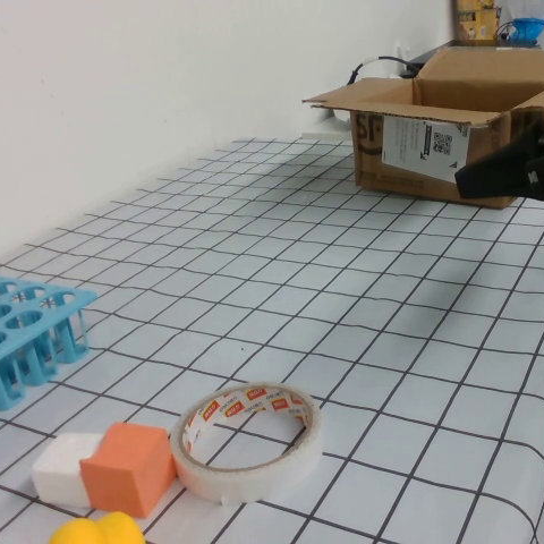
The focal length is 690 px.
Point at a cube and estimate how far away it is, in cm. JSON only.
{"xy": [128, 475], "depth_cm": 36.6}
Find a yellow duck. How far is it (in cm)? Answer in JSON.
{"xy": [116, 527], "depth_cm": 33.5}
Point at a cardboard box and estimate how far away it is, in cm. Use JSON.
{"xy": [466, 95], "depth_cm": 89.5}
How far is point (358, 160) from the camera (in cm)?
84.2
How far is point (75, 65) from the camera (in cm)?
85.9
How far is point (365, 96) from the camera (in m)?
0.863
